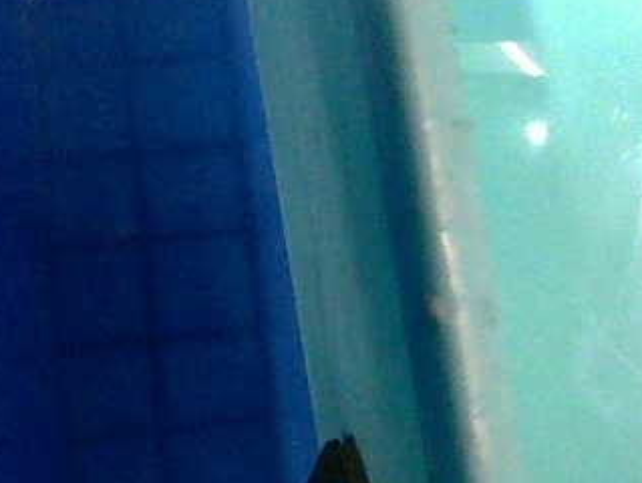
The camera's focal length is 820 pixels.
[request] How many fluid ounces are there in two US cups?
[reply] Two US cups hold 16 US fluid ounces.
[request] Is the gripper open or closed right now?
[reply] I can't tell, because only a small dark tip shows at the bottom edge.
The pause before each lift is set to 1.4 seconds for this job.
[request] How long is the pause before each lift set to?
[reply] 1.4 seconds
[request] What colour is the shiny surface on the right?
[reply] Pale turquoise green
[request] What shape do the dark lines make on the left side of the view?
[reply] They cross to form a grid of rough rectangles.
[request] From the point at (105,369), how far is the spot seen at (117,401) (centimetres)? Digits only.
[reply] 1.0
